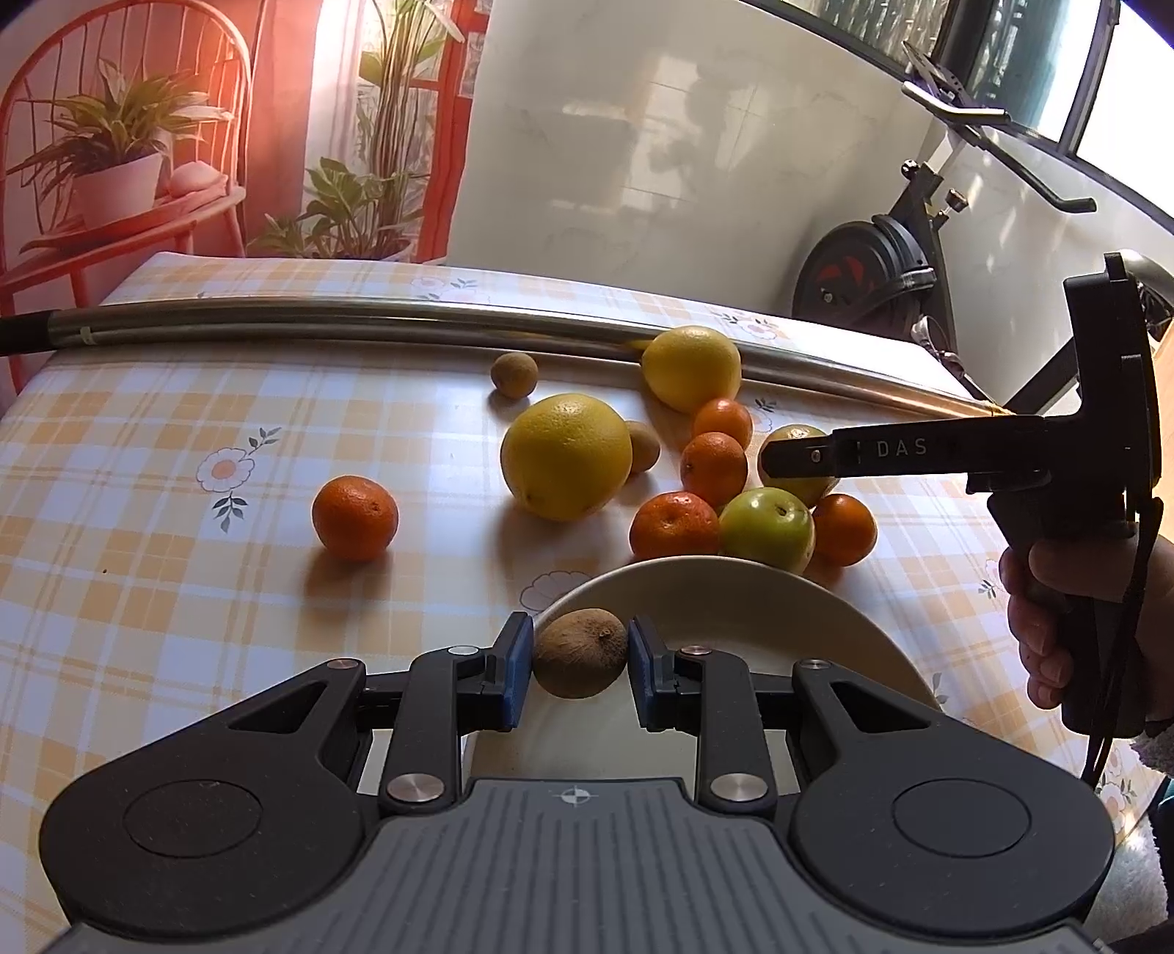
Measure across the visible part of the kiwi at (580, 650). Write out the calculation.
Real size ≈ 2.3 cm
Endpoints: (580, 610), (580, 698)
Size in pixels = 698 − 610 = 88 px
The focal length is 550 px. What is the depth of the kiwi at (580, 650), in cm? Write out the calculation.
Depth = focal length × real size / size in pixels = 550 × 2.3 / 88 = 14.4 cm
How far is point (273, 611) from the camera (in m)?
0.188
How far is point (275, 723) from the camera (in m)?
0.076
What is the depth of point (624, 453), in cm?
24.1
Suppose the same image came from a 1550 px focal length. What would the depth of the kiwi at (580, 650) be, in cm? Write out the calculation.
Depth = focal length × real size / size in pixels = 1550 × 2.3 / 88 = 40.5 cm
